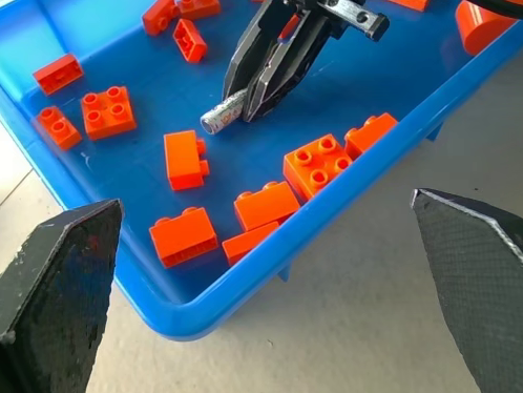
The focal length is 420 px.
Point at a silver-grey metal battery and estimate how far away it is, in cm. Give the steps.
Location: (215, 120)
Opposite edges: (203, 129), (244, 99)
Apparent size = √((244 − 203)² + (129 − 99)²) = 51 px
Physical size ≈ 3.0 cm
Depth = focal length × physical size ÷ apparent size = 420 × 3.0 ÷ 51 = 24.7 cm
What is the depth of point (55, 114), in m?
0.248
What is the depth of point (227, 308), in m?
0.148
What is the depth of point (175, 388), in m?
0.176
